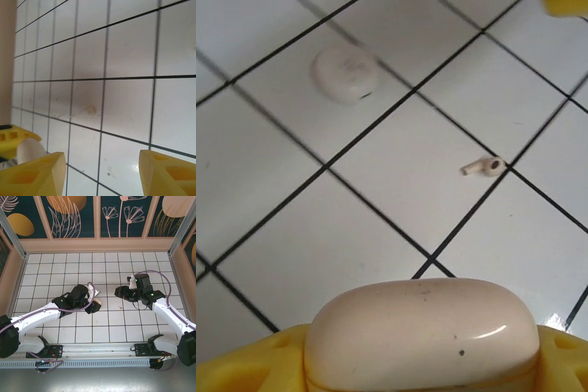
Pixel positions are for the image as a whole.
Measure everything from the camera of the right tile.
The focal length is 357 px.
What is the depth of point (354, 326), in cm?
7.0
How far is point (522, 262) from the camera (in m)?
0.255
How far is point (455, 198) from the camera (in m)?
0.263
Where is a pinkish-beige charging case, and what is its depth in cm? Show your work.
Pixel: (423, 346)
Endpoints: (304, 354), (538, 354)
Apparent size = 538 - 304 = 234 px
Physical size ~ 4.9 cm
Depth = focal length * physical size / apparent size = 357 * 4.9 / 234 = 7.5 cm
